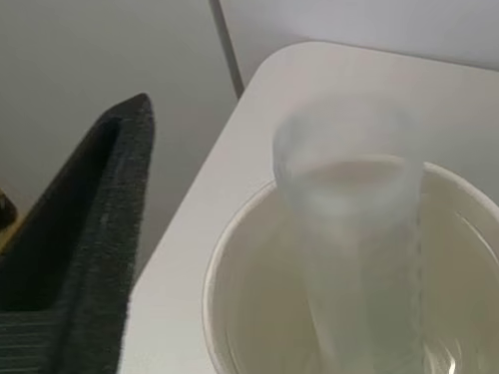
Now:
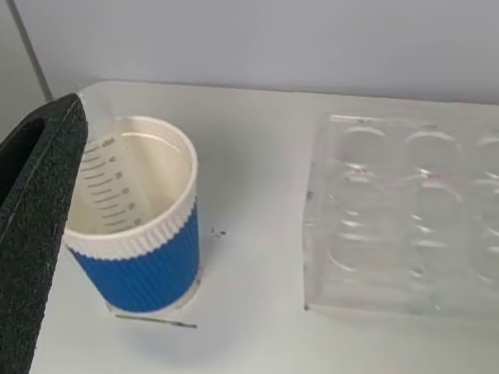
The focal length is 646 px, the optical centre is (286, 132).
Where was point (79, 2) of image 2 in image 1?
out of view
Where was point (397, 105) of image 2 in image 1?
out of view
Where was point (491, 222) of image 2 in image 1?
out of view
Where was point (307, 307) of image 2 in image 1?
out of view
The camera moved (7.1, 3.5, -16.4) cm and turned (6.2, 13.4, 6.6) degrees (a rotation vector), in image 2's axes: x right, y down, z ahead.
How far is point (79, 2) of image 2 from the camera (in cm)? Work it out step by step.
Match in image 1: out of view, so can't triangulate
Depth by eye ≈ 47.2 cm
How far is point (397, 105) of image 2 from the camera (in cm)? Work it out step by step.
Match in image 1: out of view, so can't triangulate
Depth by eye ≈ 48.3 cm
